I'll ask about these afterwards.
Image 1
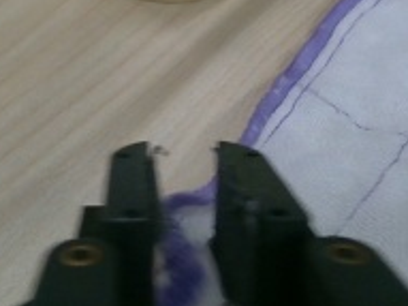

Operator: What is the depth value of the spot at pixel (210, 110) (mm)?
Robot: 151 millimeters
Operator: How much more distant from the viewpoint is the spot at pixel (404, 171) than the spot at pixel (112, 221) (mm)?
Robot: 63 millimeters
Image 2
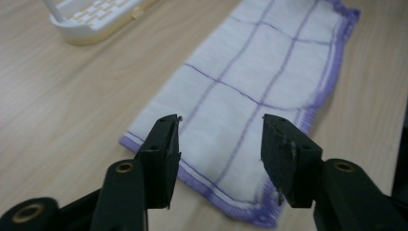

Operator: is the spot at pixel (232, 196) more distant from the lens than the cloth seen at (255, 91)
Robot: no
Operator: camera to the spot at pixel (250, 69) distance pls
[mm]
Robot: 211 millimeters
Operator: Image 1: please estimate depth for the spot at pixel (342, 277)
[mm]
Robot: 67 millimeters
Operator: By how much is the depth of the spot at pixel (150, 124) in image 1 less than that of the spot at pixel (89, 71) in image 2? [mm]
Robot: 74 millimeters
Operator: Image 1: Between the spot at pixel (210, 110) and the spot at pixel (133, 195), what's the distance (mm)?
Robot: 73 millimeters
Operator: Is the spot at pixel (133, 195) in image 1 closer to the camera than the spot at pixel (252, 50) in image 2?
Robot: yes
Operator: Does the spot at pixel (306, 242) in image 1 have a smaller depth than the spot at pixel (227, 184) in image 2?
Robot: yes
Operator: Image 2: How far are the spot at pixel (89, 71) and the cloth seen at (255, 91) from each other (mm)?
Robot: 174 millimeters
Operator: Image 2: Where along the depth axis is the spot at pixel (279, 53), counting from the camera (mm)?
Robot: 221 millimeters
